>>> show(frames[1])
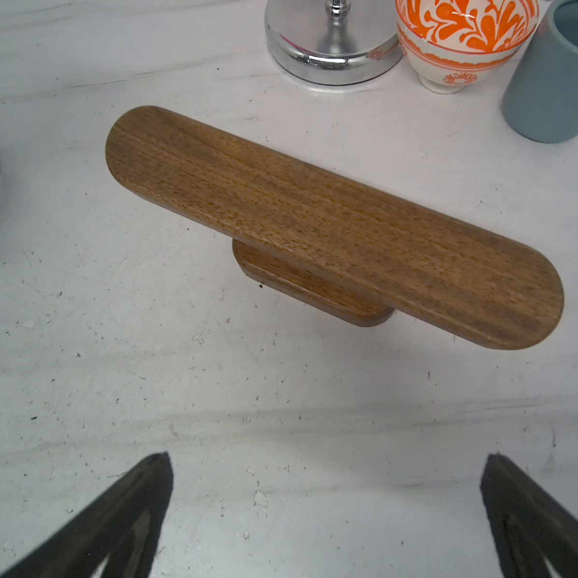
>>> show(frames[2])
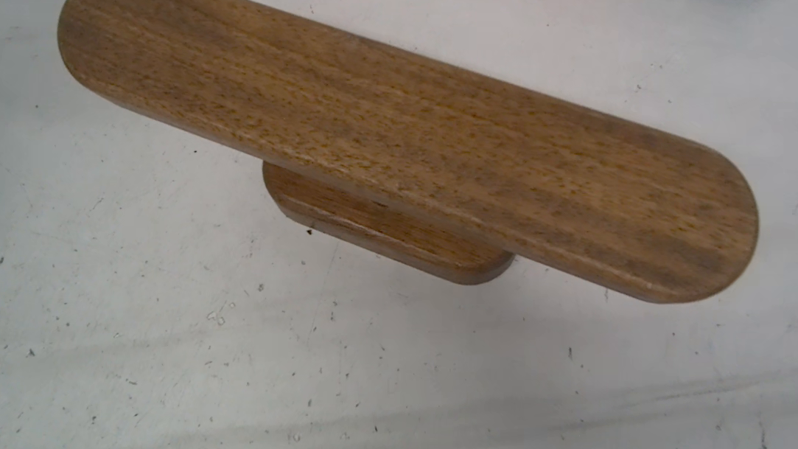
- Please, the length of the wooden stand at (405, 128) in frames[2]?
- 251 mm.
